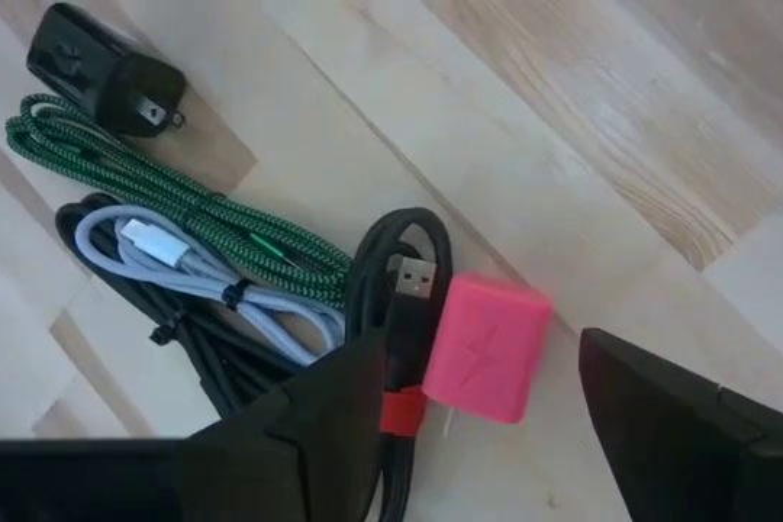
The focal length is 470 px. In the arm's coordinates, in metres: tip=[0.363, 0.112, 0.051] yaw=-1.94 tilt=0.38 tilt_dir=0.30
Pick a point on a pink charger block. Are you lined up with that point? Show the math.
Pink charger block: at (498, 311)
Spot straight below the gripper: (500, 320)
Gap right in the image ≈ -0.001 m
Gap up in the image ≈ 0.003 m
Image right, in the arm's axes = (cos(yaw), sin(yaw)) = (cos(-1.94), sin(-1.94)) = (-0.361, -0.933)
Image up, in the arm's axes = (-sin(yaw), cos(yaw)) = (0.933, -0.361)
Move = gap right · image right + gap up · image up = -0.001 · (-0.361, -0.933) + 0.003 · (0.933, -0.361) = (0.003, 0.000) m
Target = tip + move = (0.363, 0.112) + (0.003, 0.000) = (0.366, 0.112) m
Length of the move = √(0.003² + 0.000²) = 0.003 m
Lined up (within 0.02 m)? 0.003 < 0.02, so yes
